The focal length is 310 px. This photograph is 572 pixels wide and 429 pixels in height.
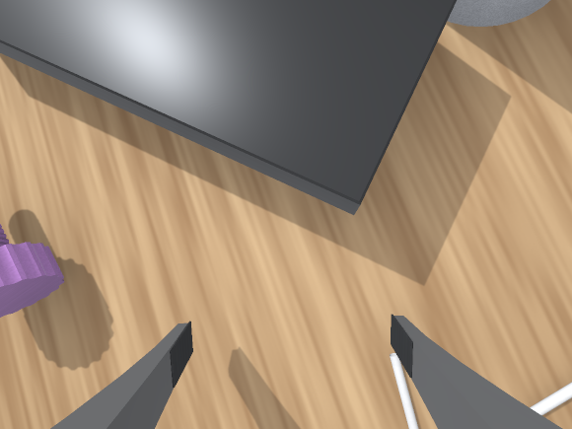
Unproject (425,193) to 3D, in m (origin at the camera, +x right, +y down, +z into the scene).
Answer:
(0.057, -0.008, 0.123)

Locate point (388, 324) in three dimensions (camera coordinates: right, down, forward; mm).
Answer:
(41, 44, 121)

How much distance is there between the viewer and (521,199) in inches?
4.60

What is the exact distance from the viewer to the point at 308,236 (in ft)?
0.425

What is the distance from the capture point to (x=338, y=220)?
12.8 centimetres

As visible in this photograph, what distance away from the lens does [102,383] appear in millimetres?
139

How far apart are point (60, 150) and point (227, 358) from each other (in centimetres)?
12.7

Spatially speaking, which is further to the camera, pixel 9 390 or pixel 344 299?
pixel 9 390

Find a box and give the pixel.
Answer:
(239, 58)

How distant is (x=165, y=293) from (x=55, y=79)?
122mm

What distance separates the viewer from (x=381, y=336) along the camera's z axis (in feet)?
0.398

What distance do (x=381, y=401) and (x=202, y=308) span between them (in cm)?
8.1

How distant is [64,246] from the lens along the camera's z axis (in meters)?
0.148

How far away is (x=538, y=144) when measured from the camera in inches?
4.62

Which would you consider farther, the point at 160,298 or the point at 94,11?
the point at 160,298

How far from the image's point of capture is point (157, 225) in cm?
14.2

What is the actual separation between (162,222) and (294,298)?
6.9 cm
